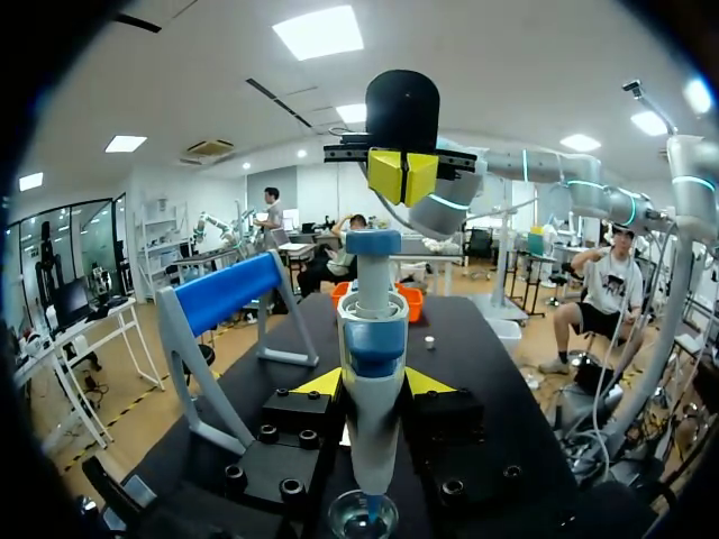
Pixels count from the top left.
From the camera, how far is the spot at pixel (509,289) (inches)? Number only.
133.6
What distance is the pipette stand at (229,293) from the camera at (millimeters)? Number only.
320
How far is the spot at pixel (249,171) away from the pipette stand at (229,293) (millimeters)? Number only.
6322
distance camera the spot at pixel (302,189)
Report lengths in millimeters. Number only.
5511
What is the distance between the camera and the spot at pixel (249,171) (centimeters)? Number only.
514.6
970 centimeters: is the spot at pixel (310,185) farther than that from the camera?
No
